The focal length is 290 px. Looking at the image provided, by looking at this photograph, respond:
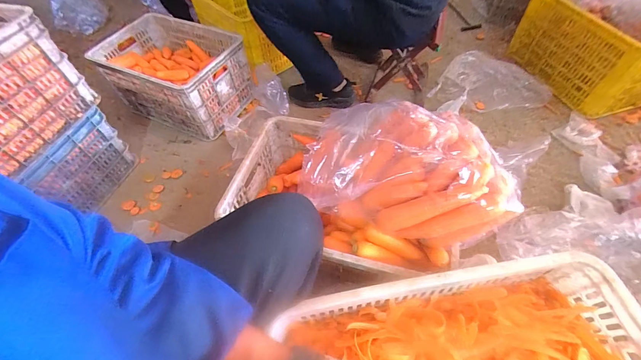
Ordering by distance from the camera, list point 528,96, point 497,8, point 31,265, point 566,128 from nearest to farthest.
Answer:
1. point 31,265
2. point 566,128
3. point 528,96
4. point 497,8

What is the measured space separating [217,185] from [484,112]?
1.093 meters

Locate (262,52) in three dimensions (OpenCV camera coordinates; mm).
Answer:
(-263, -574, 1312)

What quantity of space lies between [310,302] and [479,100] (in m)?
1.142

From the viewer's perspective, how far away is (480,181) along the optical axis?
49.3 cm

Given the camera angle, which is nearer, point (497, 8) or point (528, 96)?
point (528, 96)

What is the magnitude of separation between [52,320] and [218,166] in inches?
37.15

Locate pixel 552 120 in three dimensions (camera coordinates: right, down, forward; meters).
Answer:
(0.908, -0.235, 1.140)

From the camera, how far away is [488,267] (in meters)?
0.518

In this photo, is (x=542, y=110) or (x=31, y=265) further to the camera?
(x=542, y=110)

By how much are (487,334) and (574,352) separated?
13.6cm

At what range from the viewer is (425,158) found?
51.2 cm

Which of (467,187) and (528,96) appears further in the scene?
(528,96)

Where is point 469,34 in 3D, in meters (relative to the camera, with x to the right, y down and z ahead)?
(0.780, -0.760, 1.523)

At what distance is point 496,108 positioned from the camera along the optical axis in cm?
117.8

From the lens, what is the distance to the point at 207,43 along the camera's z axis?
1217mm

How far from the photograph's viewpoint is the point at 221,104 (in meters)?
1.141

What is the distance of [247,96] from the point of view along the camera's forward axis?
49.07 inches

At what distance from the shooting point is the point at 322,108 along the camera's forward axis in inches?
48.08

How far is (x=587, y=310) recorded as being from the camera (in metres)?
0.530

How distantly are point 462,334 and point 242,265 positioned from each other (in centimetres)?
41.1

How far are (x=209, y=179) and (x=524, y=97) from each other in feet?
4.280

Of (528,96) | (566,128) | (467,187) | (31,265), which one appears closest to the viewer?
(31,265)
